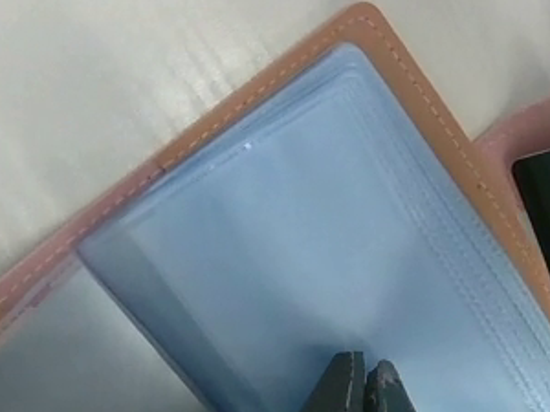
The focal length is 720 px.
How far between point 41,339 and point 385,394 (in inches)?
2.48

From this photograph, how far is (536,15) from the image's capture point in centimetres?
17.5

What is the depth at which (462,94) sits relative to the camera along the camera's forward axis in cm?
16.7

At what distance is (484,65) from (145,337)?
3.92 inches

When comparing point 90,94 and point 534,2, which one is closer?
point 90,94

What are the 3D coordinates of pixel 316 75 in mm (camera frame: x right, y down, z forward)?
(9, -26, 149)

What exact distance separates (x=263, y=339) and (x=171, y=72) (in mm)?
55

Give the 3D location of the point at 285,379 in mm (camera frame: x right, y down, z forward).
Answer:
(2, 35, 143)

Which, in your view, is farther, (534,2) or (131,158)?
(534,2)

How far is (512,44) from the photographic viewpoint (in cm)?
17.2

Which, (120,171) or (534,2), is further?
(534,2)

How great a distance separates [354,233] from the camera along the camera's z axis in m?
0.15

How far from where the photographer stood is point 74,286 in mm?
135

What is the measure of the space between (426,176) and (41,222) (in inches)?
3.05

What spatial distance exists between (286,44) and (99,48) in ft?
0.12

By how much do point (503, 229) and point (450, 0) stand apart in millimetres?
54

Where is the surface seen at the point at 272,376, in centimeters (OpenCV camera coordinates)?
(0.0, 3.4, 14.3)

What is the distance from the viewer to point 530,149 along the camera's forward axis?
16.7 centimetres

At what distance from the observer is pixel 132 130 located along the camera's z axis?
0.14 m

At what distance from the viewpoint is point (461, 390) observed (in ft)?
0.50

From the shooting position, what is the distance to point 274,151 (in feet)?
0.47
